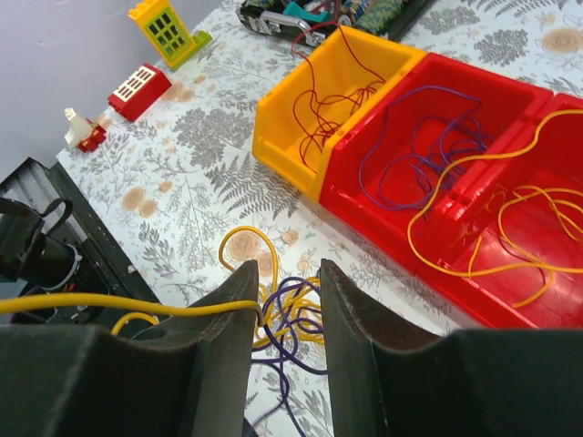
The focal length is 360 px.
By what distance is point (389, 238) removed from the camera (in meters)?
0.314

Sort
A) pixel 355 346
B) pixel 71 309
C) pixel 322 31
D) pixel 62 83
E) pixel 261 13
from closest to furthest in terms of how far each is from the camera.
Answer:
pixel 355 346 → pixel 71 309 → pixel 322 31 → pixel 261 13 → pixel 62 83

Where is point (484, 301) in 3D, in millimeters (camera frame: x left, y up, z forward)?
(-142, -58, 262)

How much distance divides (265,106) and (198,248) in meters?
0.184

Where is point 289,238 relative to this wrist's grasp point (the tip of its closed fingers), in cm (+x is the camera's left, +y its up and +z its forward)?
(0.2, 0.2, 24.7)

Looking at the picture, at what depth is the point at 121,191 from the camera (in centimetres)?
53.8

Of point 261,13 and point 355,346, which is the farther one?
point 261,13

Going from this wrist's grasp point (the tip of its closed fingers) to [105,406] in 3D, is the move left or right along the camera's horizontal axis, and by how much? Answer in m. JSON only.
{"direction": "left", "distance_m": 0.017}

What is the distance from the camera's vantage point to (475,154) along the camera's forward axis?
0.360 metres

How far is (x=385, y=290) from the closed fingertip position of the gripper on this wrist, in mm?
208

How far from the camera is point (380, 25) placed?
0.458 m

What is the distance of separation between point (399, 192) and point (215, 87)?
1.214 feet

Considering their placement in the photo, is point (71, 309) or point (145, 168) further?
point (145, 168)

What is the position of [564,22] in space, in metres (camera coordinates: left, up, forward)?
(-0.313, 0.230, 0.407)

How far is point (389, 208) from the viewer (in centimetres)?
36.2

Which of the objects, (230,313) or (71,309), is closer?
(230,313)

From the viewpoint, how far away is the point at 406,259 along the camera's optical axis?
0.302 metres

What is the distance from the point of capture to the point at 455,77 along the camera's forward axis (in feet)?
1.090

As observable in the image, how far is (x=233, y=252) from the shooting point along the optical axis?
41.3 cm

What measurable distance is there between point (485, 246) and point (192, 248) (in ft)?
1.041

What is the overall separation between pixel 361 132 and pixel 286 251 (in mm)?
146

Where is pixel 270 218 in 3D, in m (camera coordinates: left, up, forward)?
(0.025, 0.004, 0.417)

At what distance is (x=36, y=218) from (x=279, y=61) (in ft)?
1.311

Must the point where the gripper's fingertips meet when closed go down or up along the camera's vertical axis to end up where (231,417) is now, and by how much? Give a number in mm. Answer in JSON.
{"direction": "down", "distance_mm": 26}

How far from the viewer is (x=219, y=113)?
0.547 meters

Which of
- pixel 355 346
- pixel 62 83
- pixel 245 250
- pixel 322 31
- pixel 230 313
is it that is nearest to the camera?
pixel 355 346

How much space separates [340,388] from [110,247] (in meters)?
0.488
